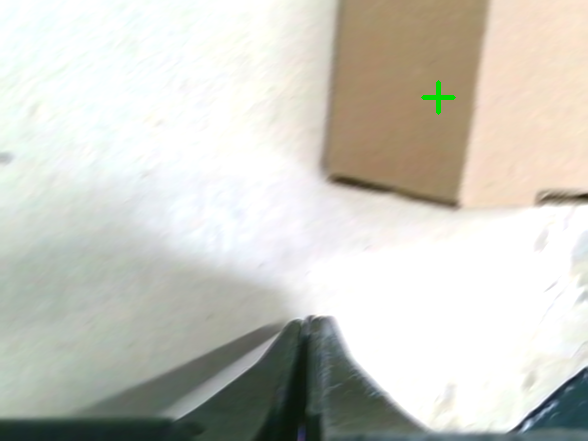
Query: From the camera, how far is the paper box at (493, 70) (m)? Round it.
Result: around 0.11 meters
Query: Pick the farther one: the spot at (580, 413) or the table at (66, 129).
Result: the spot at (580, 413)
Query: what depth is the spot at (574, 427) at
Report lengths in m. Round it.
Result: around 0.30 meters
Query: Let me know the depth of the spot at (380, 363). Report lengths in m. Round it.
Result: around 0.19 meters
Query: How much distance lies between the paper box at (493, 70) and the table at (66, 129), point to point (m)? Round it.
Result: around 0.09 meters
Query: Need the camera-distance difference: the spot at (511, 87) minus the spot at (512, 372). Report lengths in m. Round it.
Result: around -0.13 meters
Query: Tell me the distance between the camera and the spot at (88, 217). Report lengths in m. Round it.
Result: around 0.12 meters
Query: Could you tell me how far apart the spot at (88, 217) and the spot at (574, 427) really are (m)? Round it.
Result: around 0.32 meters
